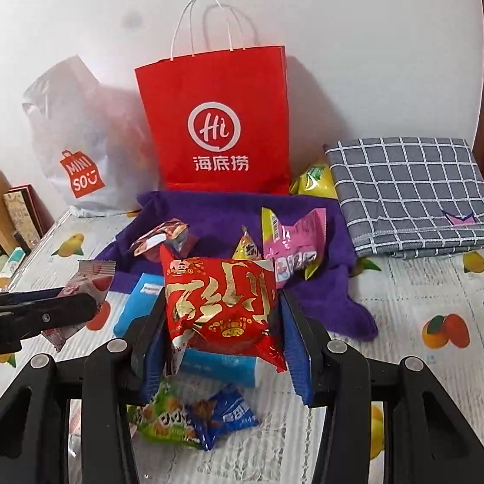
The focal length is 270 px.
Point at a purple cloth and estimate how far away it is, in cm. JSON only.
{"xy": [216, 216], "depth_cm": 46.4}
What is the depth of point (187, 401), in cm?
23.5
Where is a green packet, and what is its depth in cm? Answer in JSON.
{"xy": [165, 420], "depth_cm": 18.1}
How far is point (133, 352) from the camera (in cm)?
7.4
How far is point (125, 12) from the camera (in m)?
0.37
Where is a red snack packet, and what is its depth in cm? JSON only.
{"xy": [220, 303], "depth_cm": 9.3}
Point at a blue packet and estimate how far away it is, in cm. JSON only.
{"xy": [223, 414], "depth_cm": 20.5}
